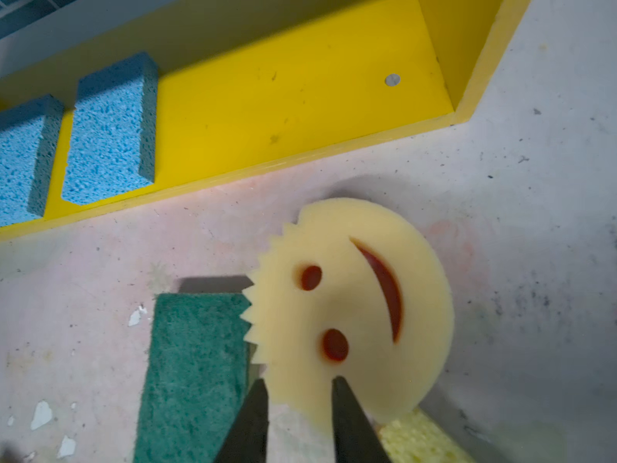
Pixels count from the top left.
i need the depth for the spot at (155,428)
Approximately 148 mm.
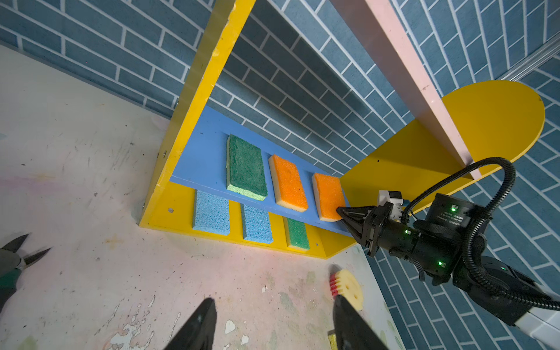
i need the depth for the round smiley sponge @ (348,288)
Approximately 556 mm.
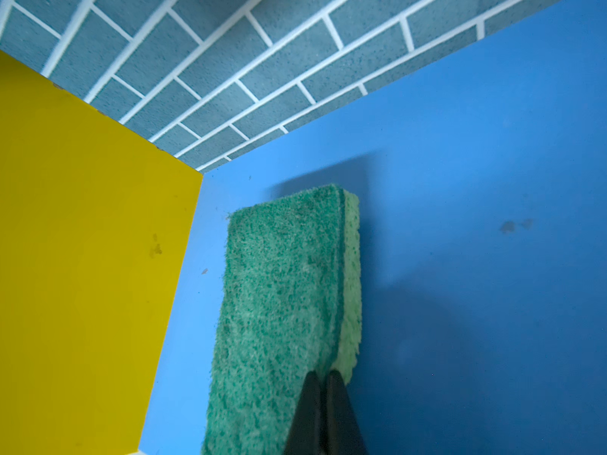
i need the depth for the spot at (547,240)
Approximately 83 mm.
